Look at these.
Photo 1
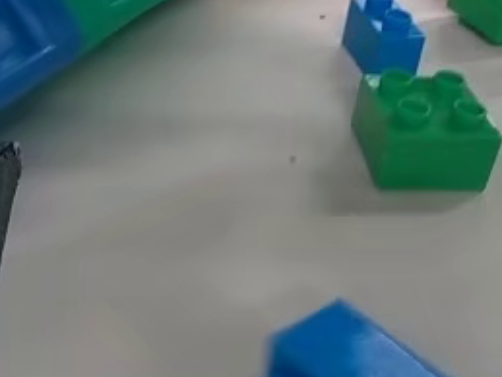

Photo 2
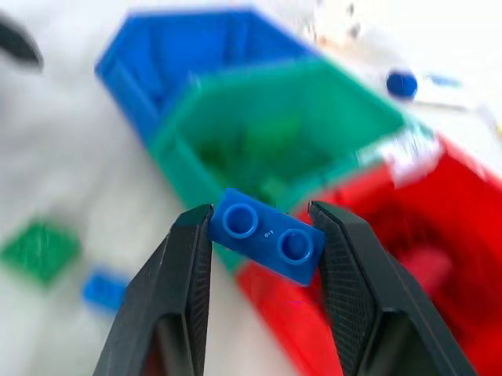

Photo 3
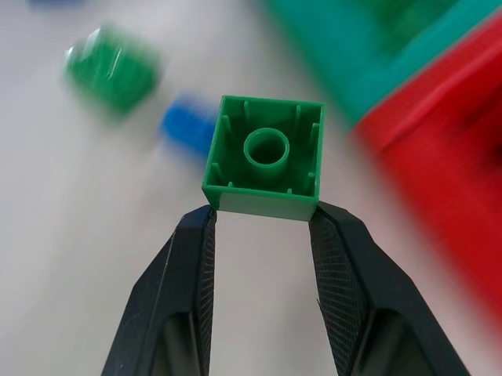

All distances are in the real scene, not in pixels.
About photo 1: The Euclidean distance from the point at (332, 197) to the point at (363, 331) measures 6.3 cm.
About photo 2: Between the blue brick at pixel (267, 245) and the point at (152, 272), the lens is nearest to the point at (152, 272).
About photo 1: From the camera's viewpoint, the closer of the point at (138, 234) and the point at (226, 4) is the point at (138, 234).
